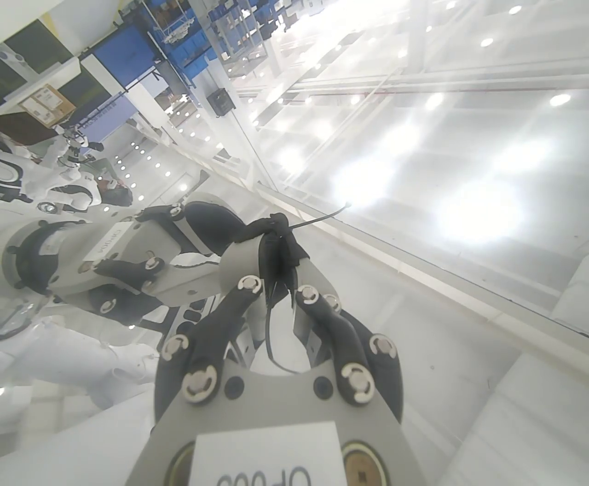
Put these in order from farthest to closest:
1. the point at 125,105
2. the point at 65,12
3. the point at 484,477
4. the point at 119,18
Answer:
the point at 125,105 > the point at 119,18 > the point at 65,12 > the point at 484,477

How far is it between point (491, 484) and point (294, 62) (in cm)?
820.7

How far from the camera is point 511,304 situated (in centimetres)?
243.5

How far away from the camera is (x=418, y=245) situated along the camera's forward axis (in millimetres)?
3234

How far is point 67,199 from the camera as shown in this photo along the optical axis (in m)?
1.662

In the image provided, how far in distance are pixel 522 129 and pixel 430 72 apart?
1.960 m

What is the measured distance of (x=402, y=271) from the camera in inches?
136.35

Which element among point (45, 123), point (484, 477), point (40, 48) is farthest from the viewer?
point (484, 477)

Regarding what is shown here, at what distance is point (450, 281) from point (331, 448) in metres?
3.628

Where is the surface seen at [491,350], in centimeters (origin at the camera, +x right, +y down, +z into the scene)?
(261.7, 136.5, 258.6)

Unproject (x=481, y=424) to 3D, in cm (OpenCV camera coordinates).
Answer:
(225.0, 207.6, 233.6)

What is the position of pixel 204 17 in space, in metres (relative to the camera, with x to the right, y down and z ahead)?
(-1.419, -4.012, 3.676)

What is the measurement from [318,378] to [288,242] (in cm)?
7.0

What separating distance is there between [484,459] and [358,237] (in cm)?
298.8

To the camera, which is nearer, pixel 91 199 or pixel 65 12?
pixel 91 199

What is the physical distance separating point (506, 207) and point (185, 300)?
4054 millimetres

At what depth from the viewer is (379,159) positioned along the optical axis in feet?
13.031

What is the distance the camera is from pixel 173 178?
21.141 feet

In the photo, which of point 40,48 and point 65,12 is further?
point 65,12

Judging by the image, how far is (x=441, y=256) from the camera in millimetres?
3030

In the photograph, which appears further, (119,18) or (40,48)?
(119,18)

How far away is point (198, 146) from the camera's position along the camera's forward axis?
6403 mm

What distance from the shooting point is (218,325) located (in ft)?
0.248
